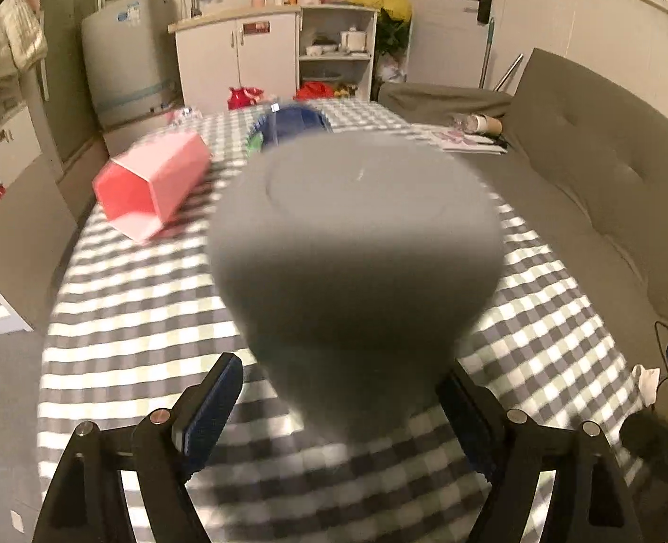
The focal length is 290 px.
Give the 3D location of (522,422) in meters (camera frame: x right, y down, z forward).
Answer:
(0.056, 0.045, 0.065)

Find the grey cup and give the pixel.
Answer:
(355, 250)

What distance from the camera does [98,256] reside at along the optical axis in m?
0.177

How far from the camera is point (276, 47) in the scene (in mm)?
1281

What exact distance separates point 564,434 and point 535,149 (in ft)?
3.507

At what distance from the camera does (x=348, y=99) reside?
0.426m

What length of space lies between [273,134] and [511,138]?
3.540ft

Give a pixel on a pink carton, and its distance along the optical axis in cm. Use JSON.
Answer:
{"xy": [154, 188], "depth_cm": 15.9}

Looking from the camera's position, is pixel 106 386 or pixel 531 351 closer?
pixel 106 386

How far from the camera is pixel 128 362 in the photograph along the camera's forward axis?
12.6 centimetres

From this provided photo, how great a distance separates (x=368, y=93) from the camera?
1742 millimetres

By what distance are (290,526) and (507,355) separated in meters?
0.138

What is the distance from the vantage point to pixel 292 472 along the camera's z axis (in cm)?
10.0

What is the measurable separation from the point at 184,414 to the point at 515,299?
7.29 inches

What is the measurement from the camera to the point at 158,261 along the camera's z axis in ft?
0.576

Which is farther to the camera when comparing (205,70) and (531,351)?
(205,70)

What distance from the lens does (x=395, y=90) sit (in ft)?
2.684

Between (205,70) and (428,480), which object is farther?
(205,70)

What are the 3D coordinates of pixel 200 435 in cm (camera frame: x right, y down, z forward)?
(-3.9, 4.7, 6.8)
